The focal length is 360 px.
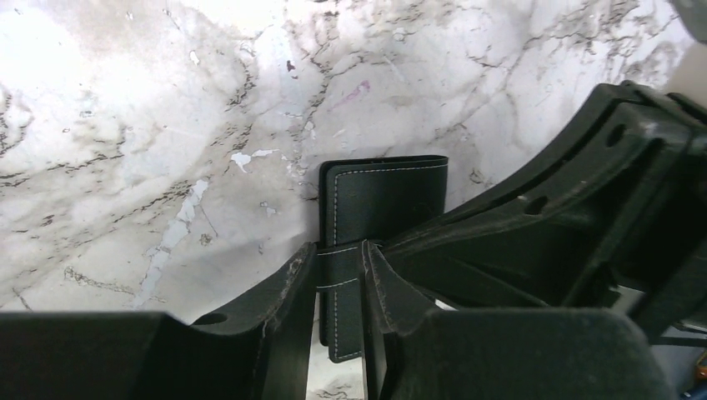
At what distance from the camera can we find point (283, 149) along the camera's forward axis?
0.545ft

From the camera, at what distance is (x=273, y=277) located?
0.335 feet

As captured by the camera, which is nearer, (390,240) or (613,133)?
(613,133)

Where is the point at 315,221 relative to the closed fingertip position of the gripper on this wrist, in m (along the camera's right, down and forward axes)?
(-0.014, -0.010, 0.034)

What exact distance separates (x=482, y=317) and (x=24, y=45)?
15.7cm

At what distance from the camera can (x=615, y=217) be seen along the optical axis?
11.4cm

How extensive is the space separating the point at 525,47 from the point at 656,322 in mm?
178

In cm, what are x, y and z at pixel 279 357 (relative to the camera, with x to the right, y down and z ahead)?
(-1.6, 3.2, 7.4)

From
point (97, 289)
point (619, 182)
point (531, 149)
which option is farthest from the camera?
point (531, 149)

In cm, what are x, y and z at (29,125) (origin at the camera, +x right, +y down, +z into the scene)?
(-11.1, -2.7, 12.1)

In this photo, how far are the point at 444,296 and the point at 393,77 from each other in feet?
0.367

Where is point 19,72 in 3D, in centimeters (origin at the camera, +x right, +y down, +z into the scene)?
(-11.0, -4.3, 11.7)

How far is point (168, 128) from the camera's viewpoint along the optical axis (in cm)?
14.1

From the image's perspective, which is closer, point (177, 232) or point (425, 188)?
point (177, 232)

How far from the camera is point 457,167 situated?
223 millimetres

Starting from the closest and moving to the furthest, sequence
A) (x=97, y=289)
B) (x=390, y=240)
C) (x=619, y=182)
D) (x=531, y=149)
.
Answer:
(x=619, y=182)
(x=97, y=289)
(x=390, y=240)
(x=531, y=149)

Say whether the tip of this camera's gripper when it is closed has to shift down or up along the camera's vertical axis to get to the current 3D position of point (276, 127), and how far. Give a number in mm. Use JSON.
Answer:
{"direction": "up", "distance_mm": 53}

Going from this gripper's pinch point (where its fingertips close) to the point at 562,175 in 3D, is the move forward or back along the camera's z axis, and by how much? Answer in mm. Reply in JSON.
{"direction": "back", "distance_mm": 22}

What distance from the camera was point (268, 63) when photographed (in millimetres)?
154

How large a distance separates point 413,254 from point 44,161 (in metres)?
0.145

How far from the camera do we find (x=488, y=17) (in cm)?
20.8

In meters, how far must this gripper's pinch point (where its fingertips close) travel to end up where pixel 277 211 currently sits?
0.041

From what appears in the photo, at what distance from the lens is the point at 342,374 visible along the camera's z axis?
21.6 cm

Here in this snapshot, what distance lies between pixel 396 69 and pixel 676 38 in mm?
305

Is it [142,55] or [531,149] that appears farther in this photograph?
[531,149]

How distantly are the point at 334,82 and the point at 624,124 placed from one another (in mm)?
116

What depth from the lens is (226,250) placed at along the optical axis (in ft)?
0.537
